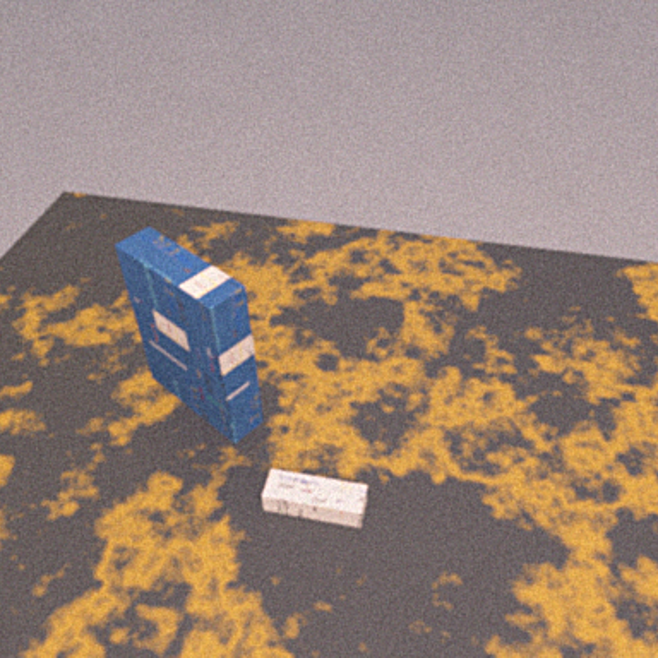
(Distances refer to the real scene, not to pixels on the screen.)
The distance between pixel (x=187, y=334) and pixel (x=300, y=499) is 0.139 m.
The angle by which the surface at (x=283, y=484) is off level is 0 deg.
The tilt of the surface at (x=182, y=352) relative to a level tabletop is 90 deg.
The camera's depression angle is 43 deg.
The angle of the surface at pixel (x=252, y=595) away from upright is 90 deg.
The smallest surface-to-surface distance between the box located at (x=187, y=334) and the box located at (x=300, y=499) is 0.048 m.
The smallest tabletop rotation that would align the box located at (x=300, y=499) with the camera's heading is 76 deg.
